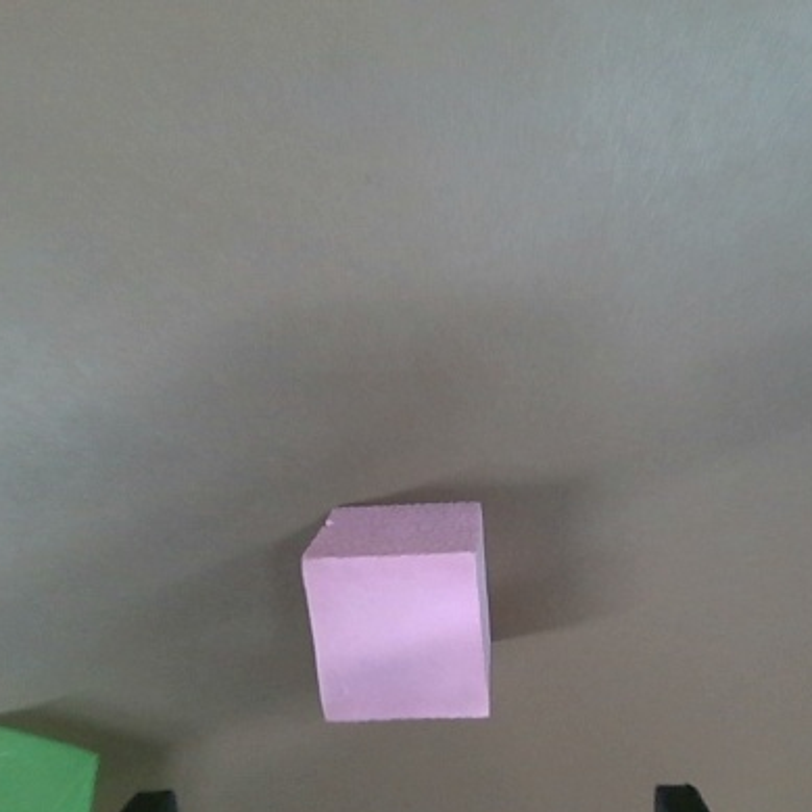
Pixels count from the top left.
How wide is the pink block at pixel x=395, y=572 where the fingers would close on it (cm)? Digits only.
6.1
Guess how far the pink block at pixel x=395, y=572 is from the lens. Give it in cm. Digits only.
27.0
